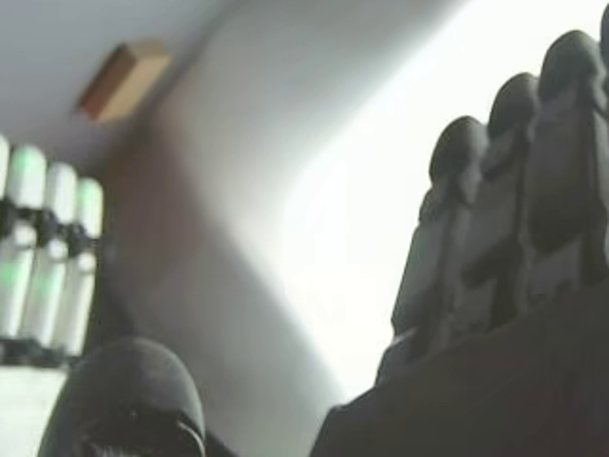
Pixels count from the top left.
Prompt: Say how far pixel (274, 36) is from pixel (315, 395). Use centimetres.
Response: 30.4 cm

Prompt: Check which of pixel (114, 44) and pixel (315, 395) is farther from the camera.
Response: pixel (315, 395)

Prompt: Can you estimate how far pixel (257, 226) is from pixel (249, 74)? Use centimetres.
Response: 12.2 cm

